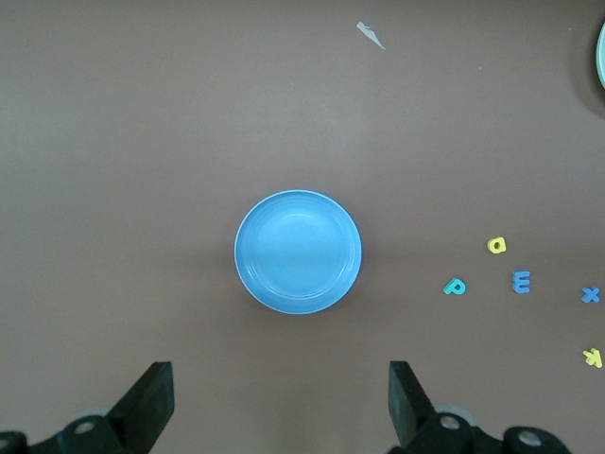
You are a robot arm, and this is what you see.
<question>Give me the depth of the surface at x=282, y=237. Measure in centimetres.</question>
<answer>58.6</answer>
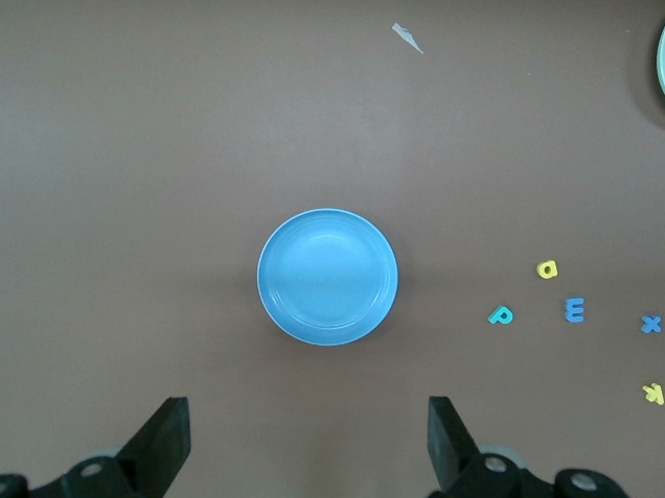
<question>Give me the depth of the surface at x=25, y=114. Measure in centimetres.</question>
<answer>56.9</answer>
